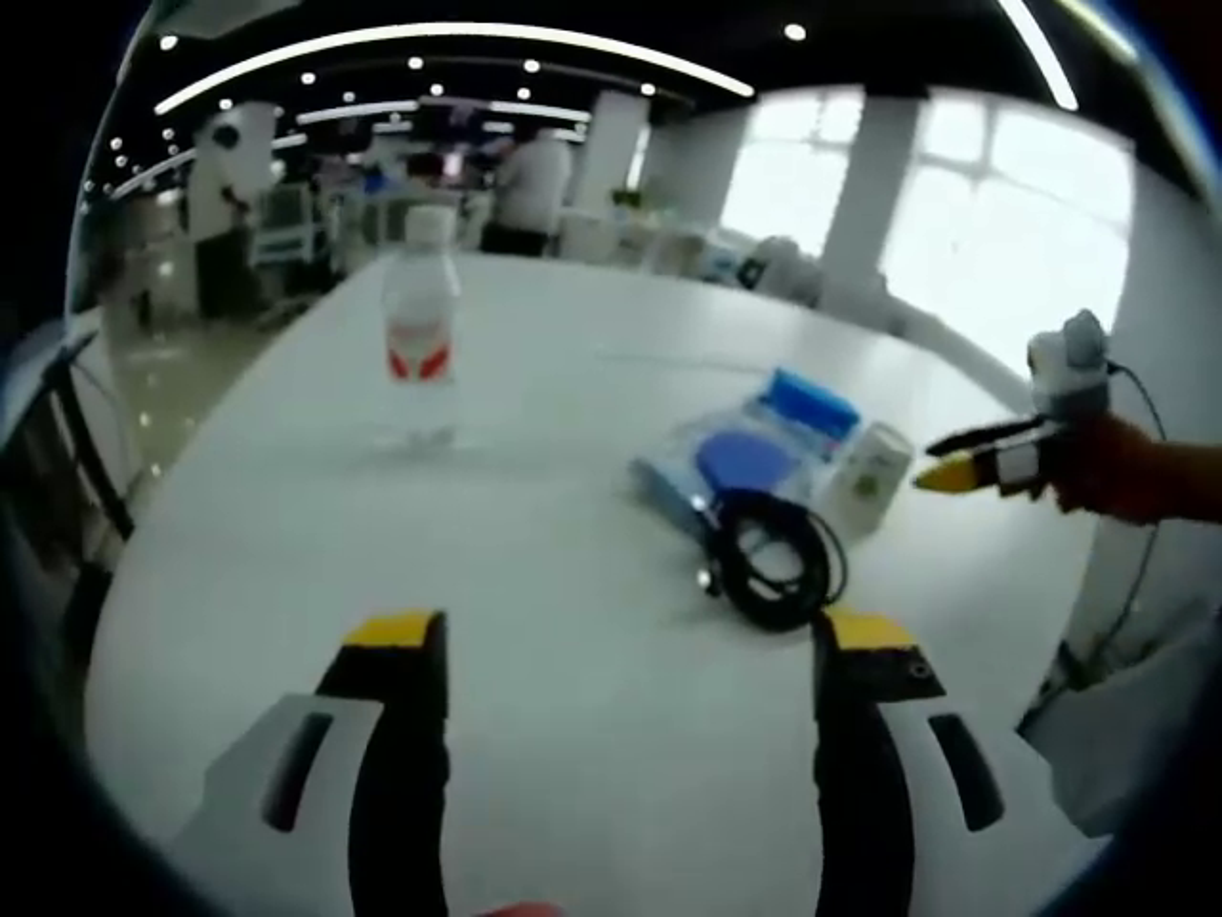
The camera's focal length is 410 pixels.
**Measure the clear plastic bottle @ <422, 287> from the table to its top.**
It's 165 millimeters tall.

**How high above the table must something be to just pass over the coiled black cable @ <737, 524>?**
Its top is 30 millimeters up.

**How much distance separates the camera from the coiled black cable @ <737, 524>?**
It's roughly 280 millimeters from the lens.

